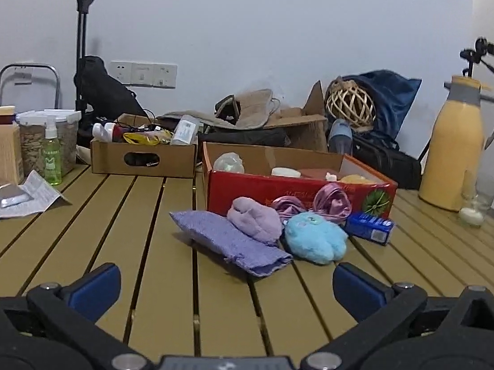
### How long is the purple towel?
14.6 centimetres

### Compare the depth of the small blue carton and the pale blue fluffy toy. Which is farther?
The small blue carton

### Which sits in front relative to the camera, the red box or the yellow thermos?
The red box

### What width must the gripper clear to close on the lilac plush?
4.1 centimetres

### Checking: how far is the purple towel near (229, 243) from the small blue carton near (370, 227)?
23.2 centimetres

